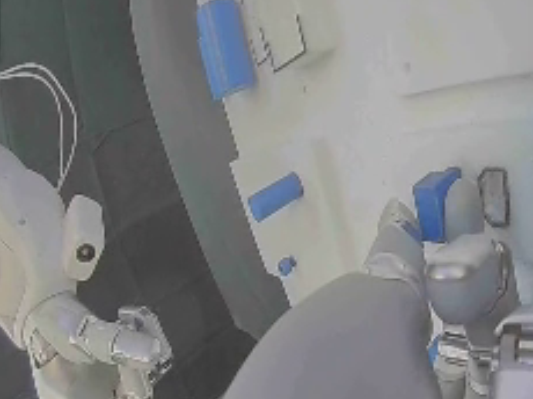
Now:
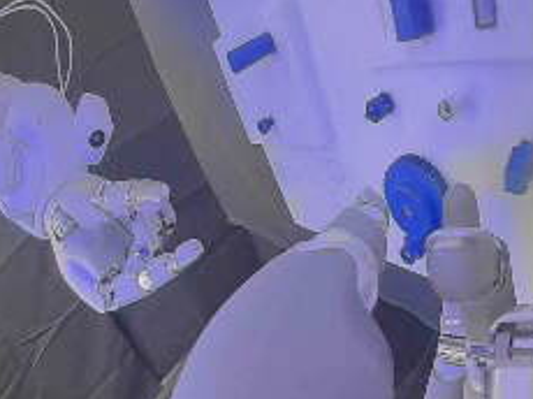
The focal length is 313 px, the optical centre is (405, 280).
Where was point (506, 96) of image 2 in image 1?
out of view
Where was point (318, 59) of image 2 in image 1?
[354, 216]
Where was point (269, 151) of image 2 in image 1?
[289, 289]
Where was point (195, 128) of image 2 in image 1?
[207, 234]
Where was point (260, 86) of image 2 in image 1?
[282, 228]
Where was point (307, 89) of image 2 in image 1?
[339, 247]
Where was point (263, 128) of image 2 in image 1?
[283, 270]
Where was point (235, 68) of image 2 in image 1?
[255, 210]
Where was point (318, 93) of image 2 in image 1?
[352, 252]
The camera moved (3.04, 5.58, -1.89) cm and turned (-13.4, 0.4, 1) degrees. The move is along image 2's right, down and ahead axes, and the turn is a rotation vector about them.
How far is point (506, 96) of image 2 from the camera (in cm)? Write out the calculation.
Match in image 1: out of view, so can't triangulate
Depth: about 15.5 cm
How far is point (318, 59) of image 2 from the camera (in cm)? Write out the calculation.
Match in image 1: (354, 216)
Lens distortion: too large to triangulate
Depth: about 21.8 cm
